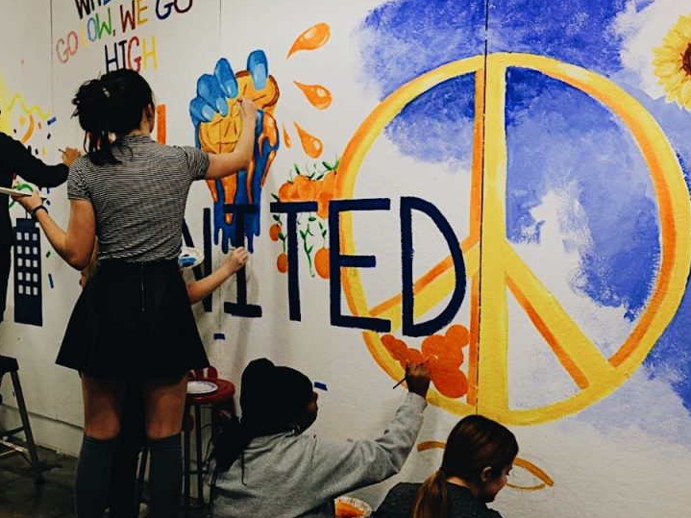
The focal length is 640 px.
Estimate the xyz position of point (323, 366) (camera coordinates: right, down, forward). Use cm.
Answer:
(-8, 39, 234)

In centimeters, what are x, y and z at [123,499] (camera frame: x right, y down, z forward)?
(-81, 88, 233)

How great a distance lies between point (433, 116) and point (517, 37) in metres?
0.33

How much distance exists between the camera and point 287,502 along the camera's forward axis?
1629 millimetres

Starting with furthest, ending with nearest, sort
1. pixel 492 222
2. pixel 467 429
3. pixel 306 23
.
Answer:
pixel 306 23, pixel 492 222, pixel 467 429

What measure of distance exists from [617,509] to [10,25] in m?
3.52

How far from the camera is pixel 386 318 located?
7.13ft

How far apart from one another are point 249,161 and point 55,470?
1.89m

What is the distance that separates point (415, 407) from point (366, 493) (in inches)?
22.7

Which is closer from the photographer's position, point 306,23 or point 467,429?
point 467,429

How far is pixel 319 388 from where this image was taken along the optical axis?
236 cm

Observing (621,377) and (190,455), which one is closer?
(621,377)

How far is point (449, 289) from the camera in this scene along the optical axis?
6.68 ft

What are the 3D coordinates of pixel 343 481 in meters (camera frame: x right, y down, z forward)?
(-0.01, 0.58, 1.66)

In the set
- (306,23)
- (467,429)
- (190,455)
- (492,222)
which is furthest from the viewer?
(190,455)

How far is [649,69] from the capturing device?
1714 mm

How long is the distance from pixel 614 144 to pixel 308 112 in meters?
1.05

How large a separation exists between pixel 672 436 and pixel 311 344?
1.19 metres

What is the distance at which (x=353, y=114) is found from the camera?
2205 millimetres

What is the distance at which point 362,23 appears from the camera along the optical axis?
217cm

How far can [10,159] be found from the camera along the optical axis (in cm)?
271

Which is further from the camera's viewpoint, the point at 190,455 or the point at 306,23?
the point at 190,455

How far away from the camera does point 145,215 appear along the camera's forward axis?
1891 millimetres
